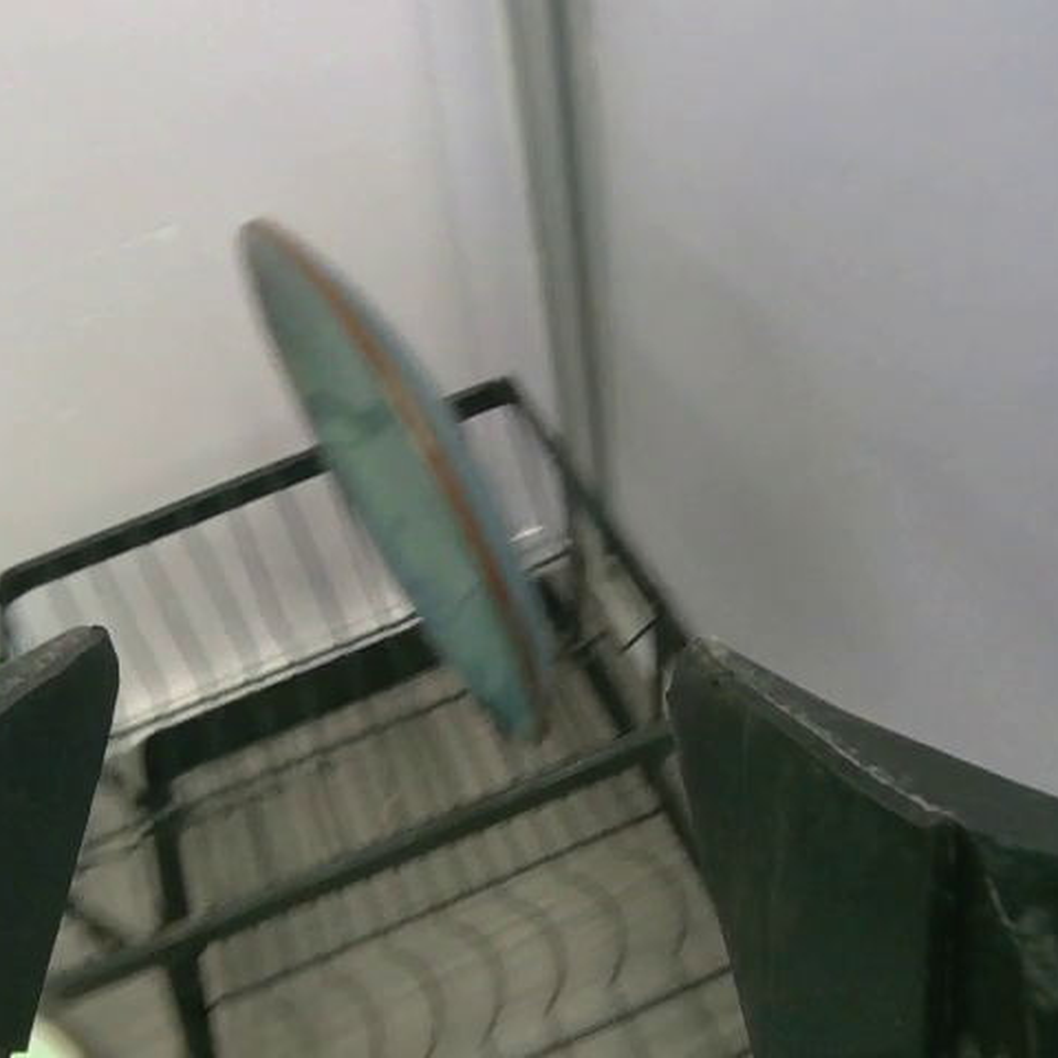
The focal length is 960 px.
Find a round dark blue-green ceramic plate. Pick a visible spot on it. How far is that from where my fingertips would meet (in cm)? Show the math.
Where the fingertips would meet: at (387, 656), depth ≈ 14.9 cm
Round dark blue-green ceramic plate: at (402, 417), depth ≈ 26.8 cm
Ahead = object depth − fingertip depth = 26.8 − 14.9 = 11.9 cm
Right of the fingertips ≈ 0.2 cm
Down from the fingertips ≈ -5.3 cm
Straight-line distance = √(ahead² + right² + down²) = √(11.9² + 0.2² + (-5.3)²) = 13.0 cm
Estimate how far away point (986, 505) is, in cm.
30.3
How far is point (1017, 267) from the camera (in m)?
0.26
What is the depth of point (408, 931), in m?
0.55
